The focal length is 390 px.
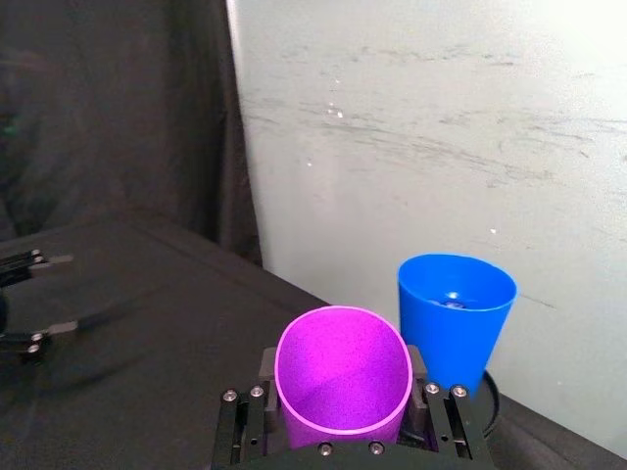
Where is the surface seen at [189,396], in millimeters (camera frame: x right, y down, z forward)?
(-115, 150, 360)

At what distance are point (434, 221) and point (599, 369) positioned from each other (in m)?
0.316

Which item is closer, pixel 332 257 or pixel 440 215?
pixel 440 215

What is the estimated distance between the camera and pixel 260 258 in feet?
3.396

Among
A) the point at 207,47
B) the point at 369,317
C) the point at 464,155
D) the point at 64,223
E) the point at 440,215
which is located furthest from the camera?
the point at 207,47

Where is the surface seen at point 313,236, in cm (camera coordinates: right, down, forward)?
(0.3, 0.2, 90.7)

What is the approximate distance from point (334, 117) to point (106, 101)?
16.89 inches

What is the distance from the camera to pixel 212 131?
2.907 feet

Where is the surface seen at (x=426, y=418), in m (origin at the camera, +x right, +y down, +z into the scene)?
(0.041, 0.066, 0.139)

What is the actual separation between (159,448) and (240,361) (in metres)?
0.111

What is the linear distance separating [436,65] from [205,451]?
573 mm

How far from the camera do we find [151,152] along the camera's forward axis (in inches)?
31.33

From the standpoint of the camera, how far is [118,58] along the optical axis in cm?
70.3

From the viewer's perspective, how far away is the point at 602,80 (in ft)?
1.448

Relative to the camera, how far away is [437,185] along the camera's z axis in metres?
0.636

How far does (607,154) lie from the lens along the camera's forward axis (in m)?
0.459

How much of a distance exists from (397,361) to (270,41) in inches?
31.72

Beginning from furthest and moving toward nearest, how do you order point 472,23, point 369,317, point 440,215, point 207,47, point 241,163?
point 241,163
point 207,47
point 440,215
point 472,23
point 369,317

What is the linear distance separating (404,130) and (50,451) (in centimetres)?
61.0

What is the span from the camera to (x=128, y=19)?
69.3 centimetres

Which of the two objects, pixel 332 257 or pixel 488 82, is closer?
pixel 488 82

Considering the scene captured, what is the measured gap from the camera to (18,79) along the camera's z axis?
0.626 metres

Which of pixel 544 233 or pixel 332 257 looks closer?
pixel 544 233
